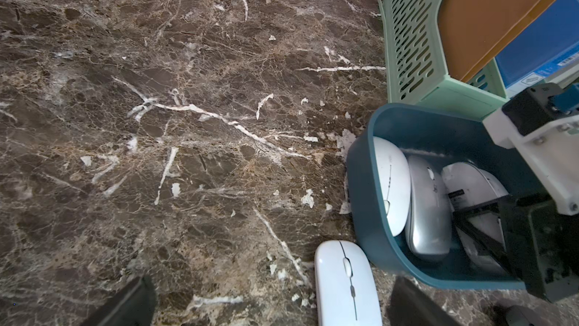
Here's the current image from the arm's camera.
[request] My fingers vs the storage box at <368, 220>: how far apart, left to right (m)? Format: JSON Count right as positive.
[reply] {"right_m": 0.089}
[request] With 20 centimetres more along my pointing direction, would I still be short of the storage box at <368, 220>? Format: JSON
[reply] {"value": false}
